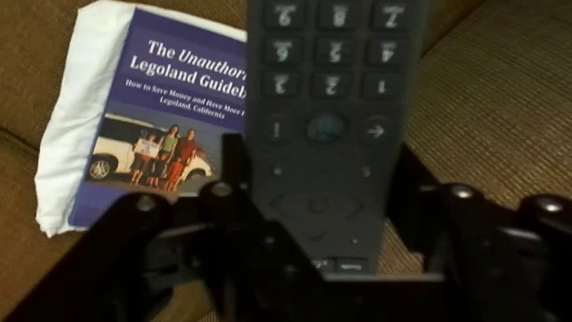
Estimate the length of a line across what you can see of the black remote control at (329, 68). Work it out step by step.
True size ≈ 4.5 cm
Endpoints: (247, 65), (413, 73)
Size in pixels = √((413 − 247)² + (73 − 65)²) = 166 px
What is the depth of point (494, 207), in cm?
12.4
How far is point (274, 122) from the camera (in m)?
0.141
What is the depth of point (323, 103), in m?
0.138
